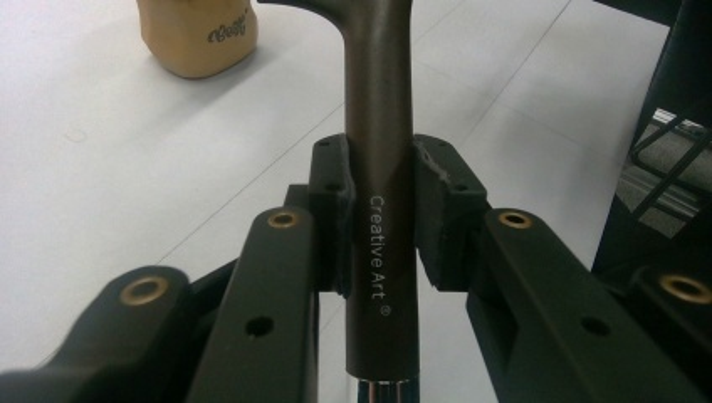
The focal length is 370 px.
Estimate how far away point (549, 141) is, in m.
0.283
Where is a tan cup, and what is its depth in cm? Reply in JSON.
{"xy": [198, 32], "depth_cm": 24.7}
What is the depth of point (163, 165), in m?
0.231
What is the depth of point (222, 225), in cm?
21.3
